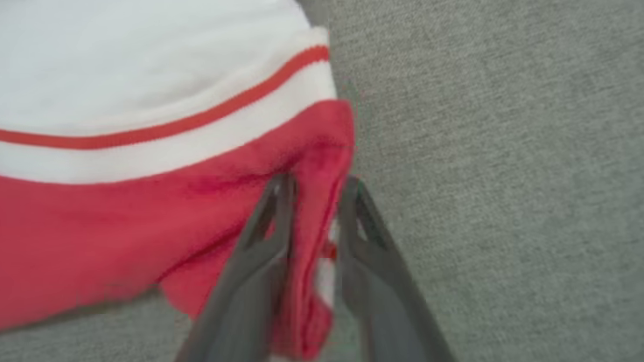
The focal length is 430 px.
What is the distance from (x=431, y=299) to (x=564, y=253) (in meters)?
0.034

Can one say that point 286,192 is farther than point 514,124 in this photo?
No

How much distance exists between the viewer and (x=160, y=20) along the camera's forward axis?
130 mm

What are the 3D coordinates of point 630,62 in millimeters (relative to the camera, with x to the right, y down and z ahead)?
(83, -32, 117)

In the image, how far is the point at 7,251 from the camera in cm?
11.9

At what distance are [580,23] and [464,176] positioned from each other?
56 mm

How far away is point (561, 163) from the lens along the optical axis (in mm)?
114

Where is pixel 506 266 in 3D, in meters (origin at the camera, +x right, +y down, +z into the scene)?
(0.046, 0.021, 0.112)

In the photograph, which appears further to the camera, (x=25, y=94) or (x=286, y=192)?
(x=25, y=94)

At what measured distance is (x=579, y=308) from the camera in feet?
0.354

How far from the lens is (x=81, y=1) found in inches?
5.56

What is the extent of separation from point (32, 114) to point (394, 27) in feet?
0.375

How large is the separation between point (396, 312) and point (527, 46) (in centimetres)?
9.4

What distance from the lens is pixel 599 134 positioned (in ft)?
0.375

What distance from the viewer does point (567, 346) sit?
4.22 inches

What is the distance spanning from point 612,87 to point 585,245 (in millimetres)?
43

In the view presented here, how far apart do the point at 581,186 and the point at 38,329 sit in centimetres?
16.1

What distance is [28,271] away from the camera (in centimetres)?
11.7

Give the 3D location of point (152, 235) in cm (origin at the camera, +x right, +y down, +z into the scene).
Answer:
(-4.4, 1.4, 11.2)

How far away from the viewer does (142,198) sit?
114mm
